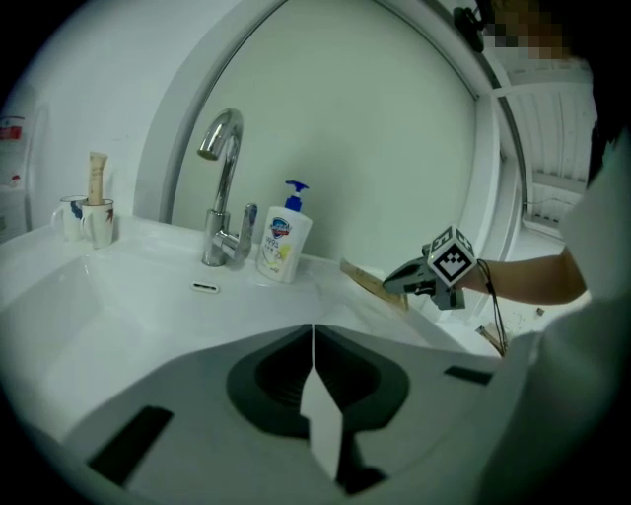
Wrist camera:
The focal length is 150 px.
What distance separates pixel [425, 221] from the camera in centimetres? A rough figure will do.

68 cm

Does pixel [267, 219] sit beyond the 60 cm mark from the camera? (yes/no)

no

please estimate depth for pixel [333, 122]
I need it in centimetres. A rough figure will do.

42 cm

